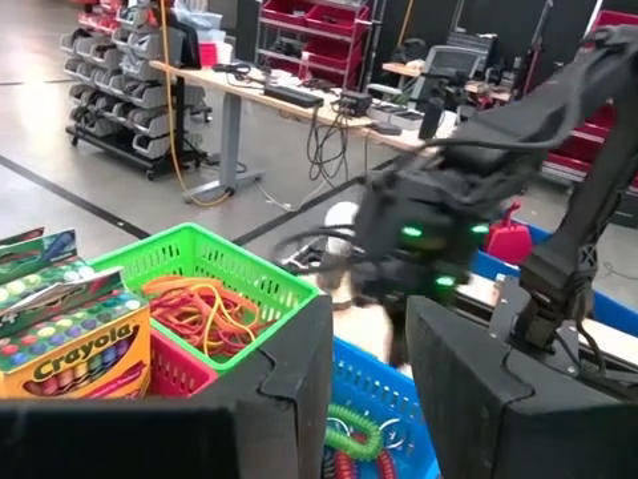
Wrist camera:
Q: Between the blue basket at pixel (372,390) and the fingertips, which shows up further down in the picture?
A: The blue basket at pixel (372,390)
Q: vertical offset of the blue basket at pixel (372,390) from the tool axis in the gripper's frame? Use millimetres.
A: 136 millimetres down
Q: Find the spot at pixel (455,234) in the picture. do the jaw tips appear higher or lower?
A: Lower
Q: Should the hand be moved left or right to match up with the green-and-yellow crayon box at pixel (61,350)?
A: Left
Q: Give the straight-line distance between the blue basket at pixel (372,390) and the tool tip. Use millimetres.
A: Approximately 197 millimetres
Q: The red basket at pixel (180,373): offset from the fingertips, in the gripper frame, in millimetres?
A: 106 millimetres left, 112 millimetres down and 126 millimetres forward
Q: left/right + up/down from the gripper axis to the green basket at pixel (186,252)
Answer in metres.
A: 0.147 metres left and 0.089 metres down
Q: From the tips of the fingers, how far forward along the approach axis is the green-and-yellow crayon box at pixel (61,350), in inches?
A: Approximately 3.0 inches
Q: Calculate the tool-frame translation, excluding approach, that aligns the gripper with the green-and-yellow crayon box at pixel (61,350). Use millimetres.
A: 139 millimetres left and 61 millimetres down
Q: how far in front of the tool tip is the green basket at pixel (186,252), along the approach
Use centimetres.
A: Approximately 27.6 centimetres
